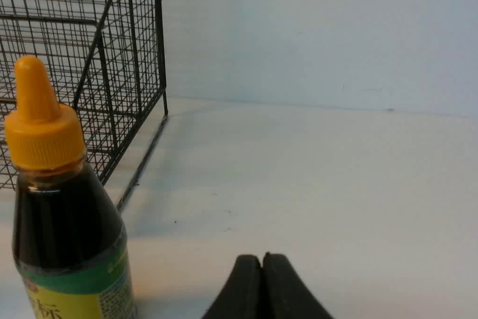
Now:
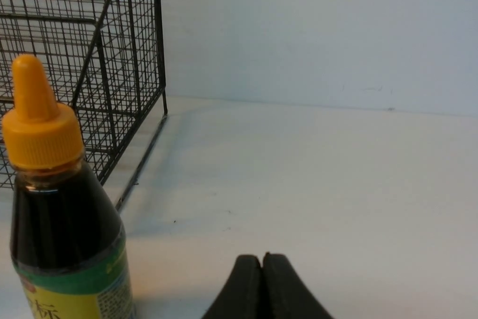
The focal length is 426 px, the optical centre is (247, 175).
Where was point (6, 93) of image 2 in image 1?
[8, 94]
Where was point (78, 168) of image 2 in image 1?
[80, 169]
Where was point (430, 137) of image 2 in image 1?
[430, 138]
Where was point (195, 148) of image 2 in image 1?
[196, 149]
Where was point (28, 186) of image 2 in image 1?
[30, 187]
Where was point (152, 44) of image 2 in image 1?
[152, 46]
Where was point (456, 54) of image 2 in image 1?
[455, 55]
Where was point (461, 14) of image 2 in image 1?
[461, 15]
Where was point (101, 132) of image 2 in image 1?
[102, 132]
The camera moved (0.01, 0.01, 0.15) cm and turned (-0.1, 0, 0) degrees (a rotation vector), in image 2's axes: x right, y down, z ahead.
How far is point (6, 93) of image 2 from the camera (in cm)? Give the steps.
Same point in image 1: (8, 94)
Lens distortion: small
Corrected for the turn = (8, 94) rotated by (0.1, 0, 0) degrees = (8, 93)
Parallax in x = 8 - 6 = 2 px, too small to triangulate
Depth: about 54.0 cm
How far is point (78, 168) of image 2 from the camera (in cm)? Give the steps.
Same point in image 1: (80, 169)
Lens distortion: small
Corrected for the turn = (80, 169) rotated by (0.1, 0, 0) degrees = (80, 168)
Parallax in x = 80 - 78 = 2 px, too small to triangulate
Depth: about 20.2 cm
